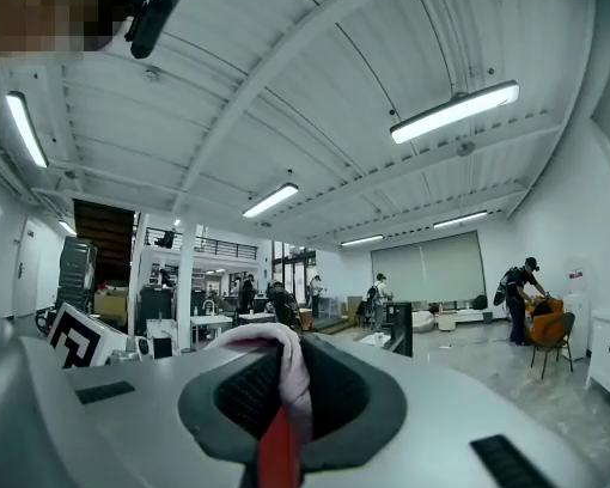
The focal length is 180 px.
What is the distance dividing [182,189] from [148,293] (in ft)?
6.86

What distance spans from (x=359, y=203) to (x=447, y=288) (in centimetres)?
362.1

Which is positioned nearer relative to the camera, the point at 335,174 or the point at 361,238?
the point at 335,174

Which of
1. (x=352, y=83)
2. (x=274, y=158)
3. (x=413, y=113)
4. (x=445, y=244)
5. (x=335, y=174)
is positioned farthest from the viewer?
(x=445, y=244)

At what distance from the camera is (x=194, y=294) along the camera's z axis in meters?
3.32

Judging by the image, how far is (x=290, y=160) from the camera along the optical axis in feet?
7.40

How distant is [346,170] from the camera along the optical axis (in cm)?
246.2

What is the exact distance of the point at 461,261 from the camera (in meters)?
4.14

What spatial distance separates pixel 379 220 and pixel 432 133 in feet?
9.07

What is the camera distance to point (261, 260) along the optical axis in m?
4.46

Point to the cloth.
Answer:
(285, 366)

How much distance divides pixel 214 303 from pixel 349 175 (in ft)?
11.91

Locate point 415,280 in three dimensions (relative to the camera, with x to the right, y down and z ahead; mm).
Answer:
(3236, 1060, 4852)

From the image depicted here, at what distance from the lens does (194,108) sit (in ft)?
4.31

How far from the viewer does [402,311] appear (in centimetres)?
253.7

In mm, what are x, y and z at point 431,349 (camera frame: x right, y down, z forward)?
(2509, 2078, 2918)

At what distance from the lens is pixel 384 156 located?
214.3cm

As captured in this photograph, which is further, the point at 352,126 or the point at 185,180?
the point at 185,180
